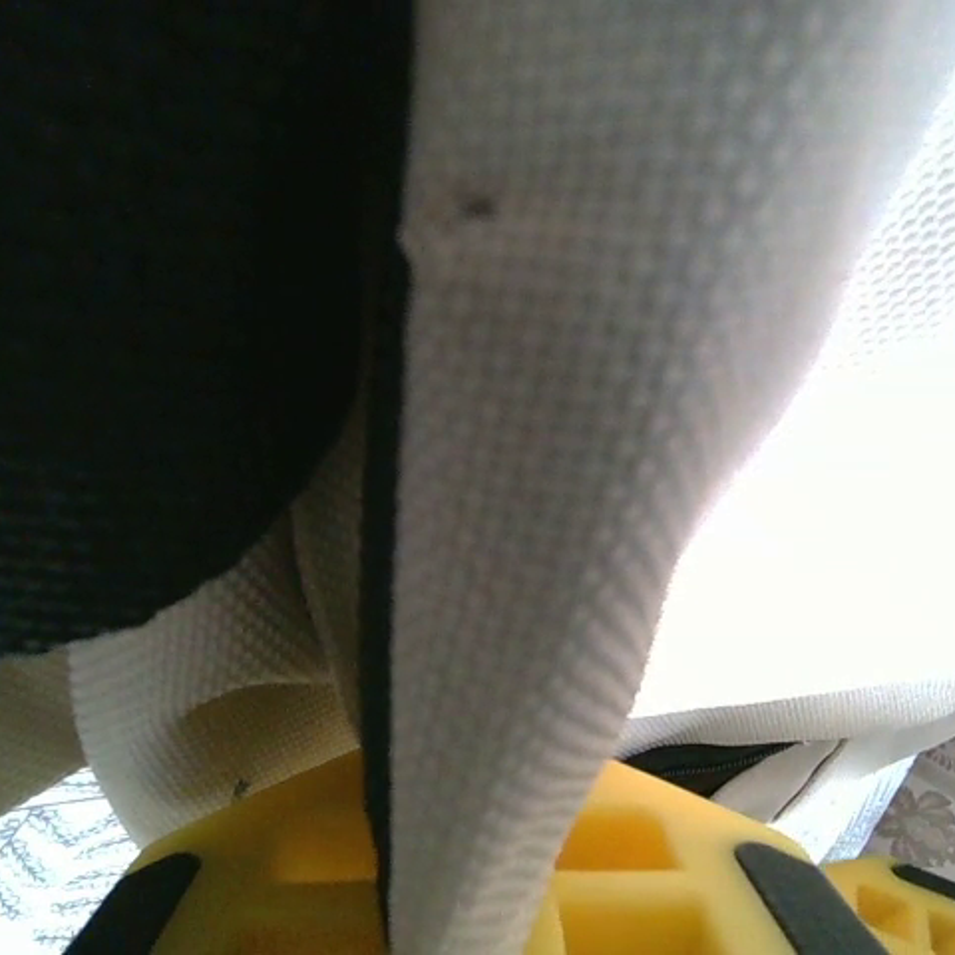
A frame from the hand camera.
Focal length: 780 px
How should the TCP move vertically in its camera image, up or down, to point straight at the black strap located at <66, 299>?
=> In the wrist camera image, pointing straight at the black strap located at <66, 299> requires the gripper to move up.
Checking alignment with the black strap located at <66, 299>: does the arm go left or right?
=> From the hand's current position, the black strap located at <66, 299> is to the left.
Report the depth value at the black strap located at <66, 299>. I need it in centimeters.
=> The black strap located at <66, 299> is at a depth of 4.5 cm.
